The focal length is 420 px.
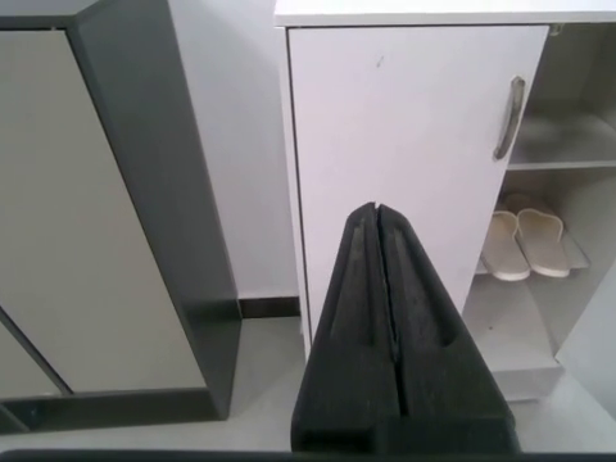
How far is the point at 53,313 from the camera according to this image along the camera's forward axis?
0.62 meters

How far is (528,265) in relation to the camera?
0.66 meters

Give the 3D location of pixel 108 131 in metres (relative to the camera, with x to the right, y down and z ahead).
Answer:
(-0.195, -0.097, 0.434)

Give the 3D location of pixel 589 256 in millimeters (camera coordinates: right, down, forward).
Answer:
(467, 42, 672)

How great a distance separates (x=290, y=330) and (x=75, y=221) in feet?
1.97

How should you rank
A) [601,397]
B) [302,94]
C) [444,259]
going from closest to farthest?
1. [302,94]
2. [444,259]
3. [601,397]

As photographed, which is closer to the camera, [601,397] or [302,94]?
[302,94]

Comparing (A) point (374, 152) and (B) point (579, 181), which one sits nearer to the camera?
(A) point (374, 152)

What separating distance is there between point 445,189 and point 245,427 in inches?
25.34

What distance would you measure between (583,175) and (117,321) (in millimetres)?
771

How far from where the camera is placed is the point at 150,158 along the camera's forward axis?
1.708 feet

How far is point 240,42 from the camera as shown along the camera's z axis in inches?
25.15

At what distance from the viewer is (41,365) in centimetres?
70.6

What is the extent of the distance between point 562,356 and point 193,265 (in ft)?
2.21

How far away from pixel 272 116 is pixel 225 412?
0.57 m

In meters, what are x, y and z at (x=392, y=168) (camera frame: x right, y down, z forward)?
(0.091, -0.068, 0.462)

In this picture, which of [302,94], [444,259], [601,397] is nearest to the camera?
[302,94]

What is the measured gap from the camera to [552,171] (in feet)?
2.56

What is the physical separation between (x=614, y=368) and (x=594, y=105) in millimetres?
428

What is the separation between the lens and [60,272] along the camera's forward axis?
56.4 cm

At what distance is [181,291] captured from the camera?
0.62m

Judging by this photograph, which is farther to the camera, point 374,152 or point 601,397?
point 601,397

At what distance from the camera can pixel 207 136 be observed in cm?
73.9
